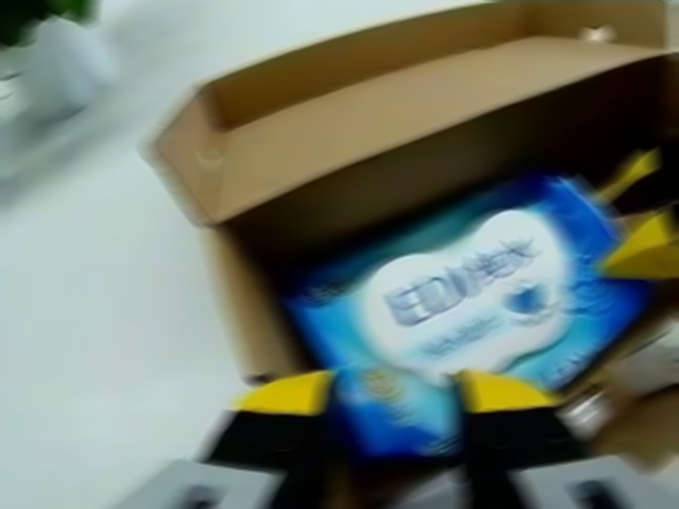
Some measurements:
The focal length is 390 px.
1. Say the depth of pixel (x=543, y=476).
59 mm
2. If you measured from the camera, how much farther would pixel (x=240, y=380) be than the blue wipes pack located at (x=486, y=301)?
37 mm
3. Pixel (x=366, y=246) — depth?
194 mm
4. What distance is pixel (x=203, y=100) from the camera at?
246 mm
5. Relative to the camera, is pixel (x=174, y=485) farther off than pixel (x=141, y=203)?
no
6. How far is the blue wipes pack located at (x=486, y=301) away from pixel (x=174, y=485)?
152 mm
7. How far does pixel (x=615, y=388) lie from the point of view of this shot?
153 mm
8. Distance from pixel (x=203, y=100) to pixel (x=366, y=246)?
158 mm
